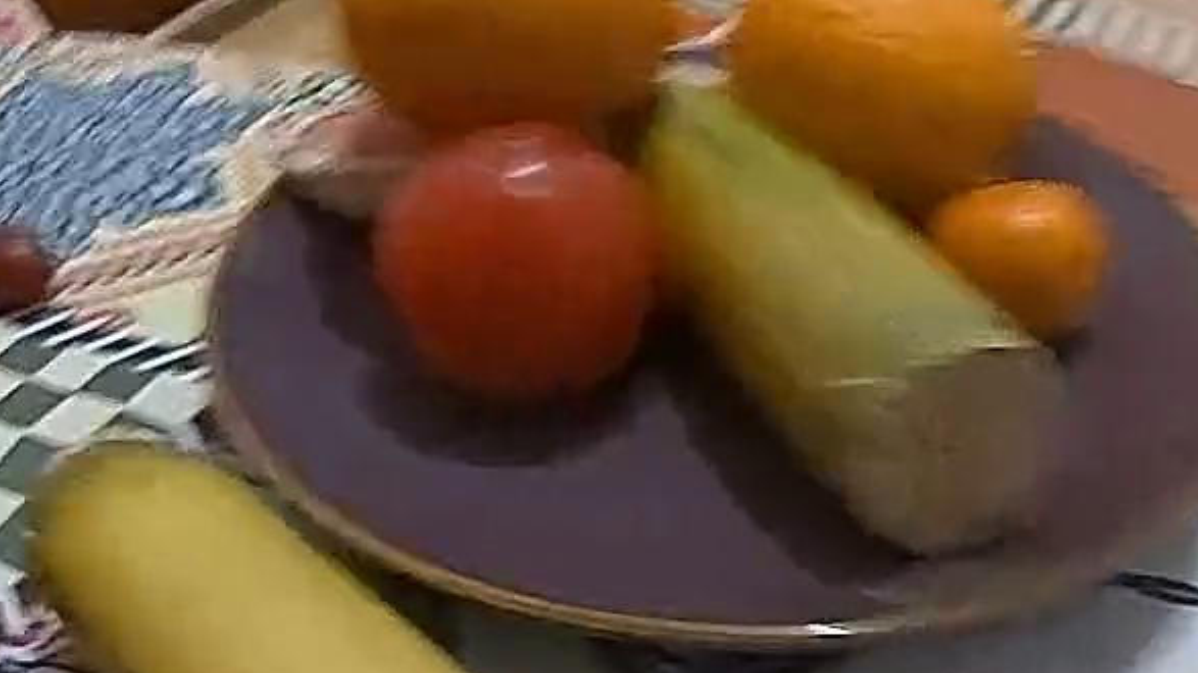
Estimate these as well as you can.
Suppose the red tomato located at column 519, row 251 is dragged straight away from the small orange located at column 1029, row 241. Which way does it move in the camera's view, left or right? left
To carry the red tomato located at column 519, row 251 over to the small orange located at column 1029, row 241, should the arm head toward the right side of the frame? yes
